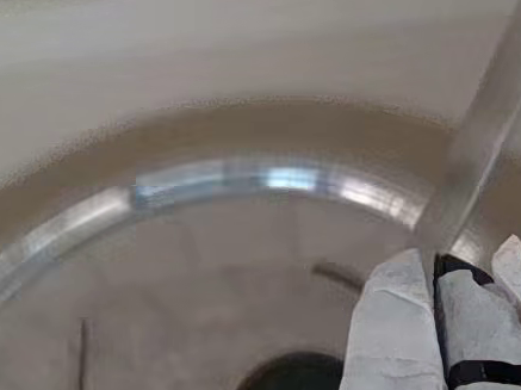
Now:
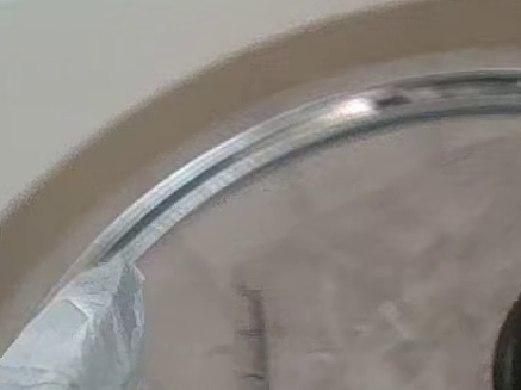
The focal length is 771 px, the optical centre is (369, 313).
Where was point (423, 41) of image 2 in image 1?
[224, 139]
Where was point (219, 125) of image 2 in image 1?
[74, 196]
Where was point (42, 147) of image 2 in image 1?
out of view
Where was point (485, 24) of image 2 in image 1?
[269, 129]
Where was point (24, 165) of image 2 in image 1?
out of view
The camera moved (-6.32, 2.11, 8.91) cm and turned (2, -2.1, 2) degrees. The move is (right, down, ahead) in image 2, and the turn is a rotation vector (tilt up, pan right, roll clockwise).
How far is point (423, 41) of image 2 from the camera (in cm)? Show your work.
Same point in image 1: (224, 139)
Lens distortion: small
Without the rotation = (224, 139) rotated by (-2, 2.1, -2) degrees = (249, 173)
Parallax in x = 249 - 423 = -174 px
Pixels from centre = 249 - 369 = -120 px
Depth = (focal length × move right - pixels from centre × move ahead) / parallax = (771 × (-6.32) - (-120) × 8.91) / (-174) = (-4872.72 - (-1069.2)) / (-174) = -3803.52 / (-174) = 21.9 cm
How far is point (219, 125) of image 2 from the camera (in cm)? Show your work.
Same point in image 1: (74, 196)
Lens distortion: small
Without the rotation = (74, 196) rotated by (-2, 2.1, -2) degrees = (104, 234)
Parallax in x = 104 - 219 = -115 px
Pixels from centre = 104 - 369 = -265 px
Depth = (focal length × move right - pixels from centre × move ahead) / parallax = (771 × (-6.32) - (-265) × 8.91) / (-115) = (-4872.72 - (-2361.15)) / (-115) = -2511.57 / (-115) = 21.8 cm
